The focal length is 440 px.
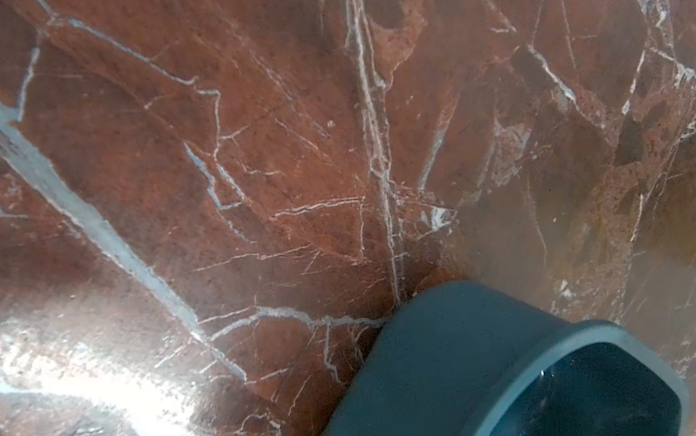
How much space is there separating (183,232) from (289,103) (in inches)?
1.96

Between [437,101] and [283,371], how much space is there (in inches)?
4.40

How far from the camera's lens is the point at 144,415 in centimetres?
14.2

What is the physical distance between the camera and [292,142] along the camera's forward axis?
0.472 ft

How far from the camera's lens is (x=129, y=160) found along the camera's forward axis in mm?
119

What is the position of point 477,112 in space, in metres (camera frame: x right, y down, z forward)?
(0.050, -0.038, 0.183)

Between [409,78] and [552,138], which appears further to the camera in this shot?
[552,138]

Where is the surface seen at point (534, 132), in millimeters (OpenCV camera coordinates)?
(80, -35, 204)

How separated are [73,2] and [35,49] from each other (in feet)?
0.046

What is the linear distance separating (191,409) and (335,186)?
90mm

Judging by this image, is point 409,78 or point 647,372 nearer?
point 409,78

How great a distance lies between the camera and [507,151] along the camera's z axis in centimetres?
19.9

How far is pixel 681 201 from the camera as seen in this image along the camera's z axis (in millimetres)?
296

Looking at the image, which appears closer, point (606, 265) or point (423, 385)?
point (423, 385)

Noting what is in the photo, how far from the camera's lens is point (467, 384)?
5.91 inches

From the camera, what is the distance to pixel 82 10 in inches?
4.11

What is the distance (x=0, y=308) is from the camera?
0.111 meters

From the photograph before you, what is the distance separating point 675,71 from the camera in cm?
24.8

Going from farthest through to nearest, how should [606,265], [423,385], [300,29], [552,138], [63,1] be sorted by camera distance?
[606,265], [552,138], [423,385], [300,29], [63,1]

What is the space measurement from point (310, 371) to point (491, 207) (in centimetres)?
10.4

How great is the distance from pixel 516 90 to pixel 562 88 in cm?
2.9

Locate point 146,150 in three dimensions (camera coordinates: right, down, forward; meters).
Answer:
(-0.057, -0.018, 0.121)

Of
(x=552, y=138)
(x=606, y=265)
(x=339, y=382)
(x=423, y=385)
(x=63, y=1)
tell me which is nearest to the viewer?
(x=63, y=1)
